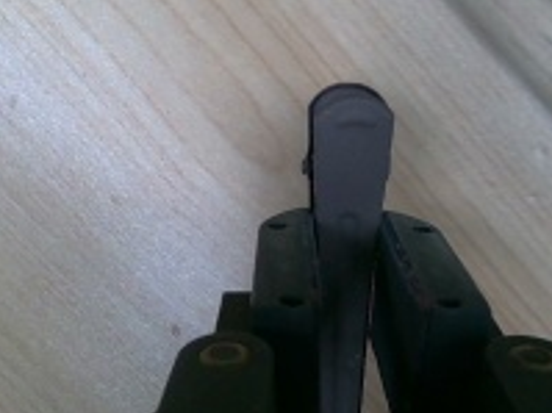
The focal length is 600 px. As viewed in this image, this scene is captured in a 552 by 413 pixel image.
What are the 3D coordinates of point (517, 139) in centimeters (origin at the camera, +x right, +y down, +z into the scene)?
(4.7, -1.3, 11.7)

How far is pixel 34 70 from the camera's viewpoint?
0.392ft

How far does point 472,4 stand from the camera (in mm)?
114

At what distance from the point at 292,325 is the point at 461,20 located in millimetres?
71

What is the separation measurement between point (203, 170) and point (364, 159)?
0.130 ft

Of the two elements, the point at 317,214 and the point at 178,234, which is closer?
the point at 317,214

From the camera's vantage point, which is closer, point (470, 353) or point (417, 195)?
point (470, 353)

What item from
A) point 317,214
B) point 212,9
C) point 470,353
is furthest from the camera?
point 212,9

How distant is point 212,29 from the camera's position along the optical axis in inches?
4.59

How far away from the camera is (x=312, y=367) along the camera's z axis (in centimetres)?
7.6

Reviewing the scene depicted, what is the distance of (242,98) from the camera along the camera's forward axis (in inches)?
4.65

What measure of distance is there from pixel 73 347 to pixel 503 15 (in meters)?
0.109

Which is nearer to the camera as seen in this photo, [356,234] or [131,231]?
[356,234]

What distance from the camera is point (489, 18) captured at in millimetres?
114

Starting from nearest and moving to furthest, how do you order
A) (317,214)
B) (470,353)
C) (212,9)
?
1. (470,353)
2. (317,214)
3. (212,9)

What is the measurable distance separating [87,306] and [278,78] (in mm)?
61

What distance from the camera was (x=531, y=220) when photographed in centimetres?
11.8

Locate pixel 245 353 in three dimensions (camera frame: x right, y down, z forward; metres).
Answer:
(-0.004, 0.018, 0.071)

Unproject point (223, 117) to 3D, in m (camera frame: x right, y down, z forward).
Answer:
(-0.010, -0.017, 0.119)

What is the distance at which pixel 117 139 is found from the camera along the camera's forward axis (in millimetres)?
120

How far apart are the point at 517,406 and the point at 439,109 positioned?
0.068 m

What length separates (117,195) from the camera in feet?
0.400

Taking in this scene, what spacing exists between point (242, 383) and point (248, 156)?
0.061 metres
